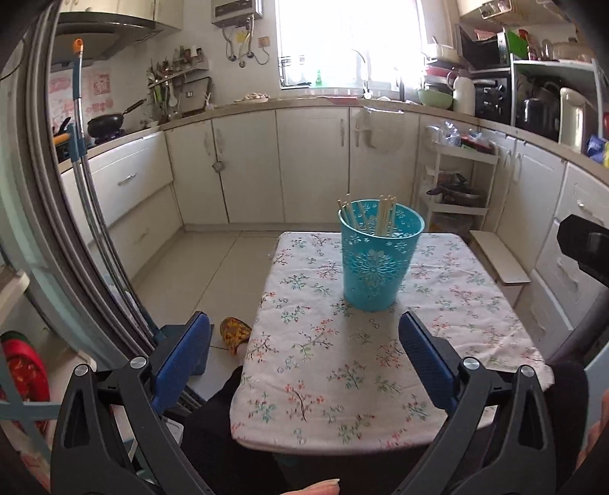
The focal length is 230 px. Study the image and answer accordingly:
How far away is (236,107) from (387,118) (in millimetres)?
766

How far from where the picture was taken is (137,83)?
3.923 ft

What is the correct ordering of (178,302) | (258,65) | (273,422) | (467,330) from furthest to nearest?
(258,65)
(178,302)
(467,330)
(273,422)

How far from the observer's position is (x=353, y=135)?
106.6cm

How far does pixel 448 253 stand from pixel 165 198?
148.5 cm

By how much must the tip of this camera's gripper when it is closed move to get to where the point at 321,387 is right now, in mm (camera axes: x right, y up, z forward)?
(25, -154, 144)

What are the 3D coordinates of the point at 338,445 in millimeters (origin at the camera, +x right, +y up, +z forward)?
(42, -233, 200)

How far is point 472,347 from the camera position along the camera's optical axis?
286 mm

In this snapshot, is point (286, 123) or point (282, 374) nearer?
point (282, 374)

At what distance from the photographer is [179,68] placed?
1.197 metres

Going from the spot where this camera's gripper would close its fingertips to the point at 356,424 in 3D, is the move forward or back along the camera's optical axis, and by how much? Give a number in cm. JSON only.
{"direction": "forward", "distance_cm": 9.3}

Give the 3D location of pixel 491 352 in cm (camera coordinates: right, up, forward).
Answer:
(31.3, -17.5, 26.4)

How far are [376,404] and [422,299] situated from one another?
0.229 meters

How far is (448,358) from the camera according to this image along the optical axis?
0.069m

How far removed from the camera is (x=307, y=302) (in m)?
0.415

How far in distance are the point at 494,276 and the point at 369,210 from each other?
2.307 ft

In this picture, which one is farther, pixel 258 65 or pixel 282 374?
pixel 258 65

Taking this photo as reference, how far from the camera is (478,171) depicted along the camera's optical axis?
3.150 feet

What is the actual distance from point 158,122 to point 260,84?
0.830 meters

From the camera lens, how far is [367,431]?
21.3cm

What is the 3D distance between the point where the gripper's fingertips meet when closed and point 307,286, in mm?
320

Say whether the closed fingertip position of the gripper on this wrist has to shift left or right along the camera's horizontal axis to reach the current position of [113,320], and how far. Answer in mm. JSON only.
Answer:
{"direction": "left", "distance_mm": 348}

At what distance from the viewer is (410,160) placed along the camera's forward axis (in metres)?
1.091

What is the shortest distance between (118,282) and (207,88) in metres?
1.594

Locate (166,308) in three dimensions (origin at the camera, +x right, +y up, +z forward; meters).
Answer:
(-0.659, -0.295, 0.959)

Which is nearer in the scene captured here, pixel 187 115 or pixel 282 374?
pixel 282 374

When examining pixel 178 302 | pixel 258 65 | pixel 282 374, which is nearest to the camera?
pixel 282 374
